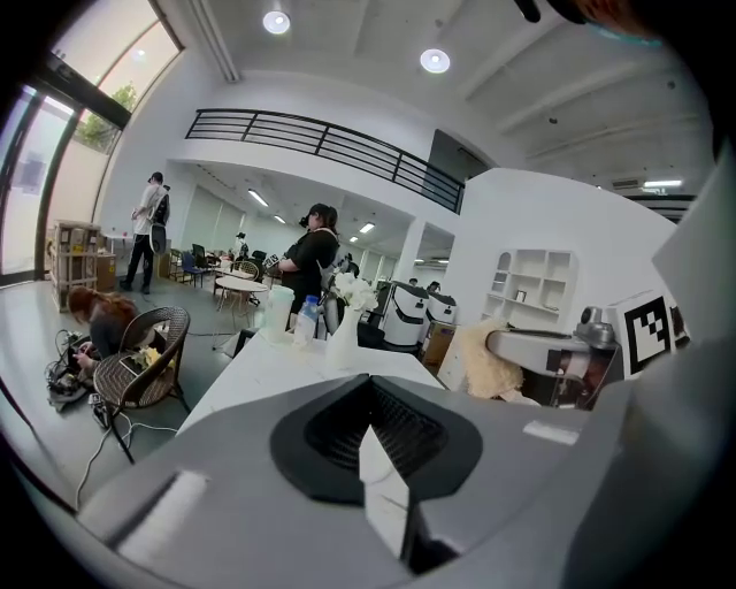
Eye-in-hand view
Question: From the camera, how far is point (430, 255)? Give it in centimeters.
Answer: 513.3

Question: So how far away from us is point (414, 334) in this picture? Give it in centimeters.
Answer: 241.5

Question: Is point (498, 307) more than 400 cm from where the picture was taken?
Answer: No.

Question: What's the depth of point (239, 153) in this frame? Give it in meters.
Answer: 2.150

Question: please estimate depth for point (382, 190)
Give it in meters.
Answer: 2.884

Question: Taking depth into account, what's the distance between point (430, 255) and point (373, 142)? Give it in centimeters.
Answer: 352.2

